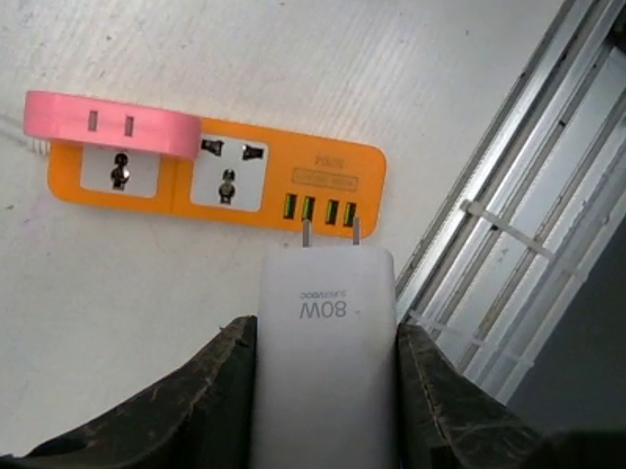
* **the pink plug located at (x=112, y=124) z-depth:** 24 centimeters
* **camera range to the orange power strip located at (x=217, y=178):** 30 centimeters
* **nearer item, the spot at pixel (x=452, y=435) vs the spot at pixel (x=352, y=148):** the spot at pixel (x=452, y=435)
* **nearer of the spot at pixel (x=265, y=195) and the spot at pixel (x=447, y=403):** the spot at pixel (x=447, y=403)
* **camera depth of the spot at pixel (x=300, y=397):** 12 centimeters
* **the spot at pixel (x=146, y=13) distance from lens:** 31 centimeters
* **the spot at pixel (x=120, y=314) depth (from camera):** 34 centimeters
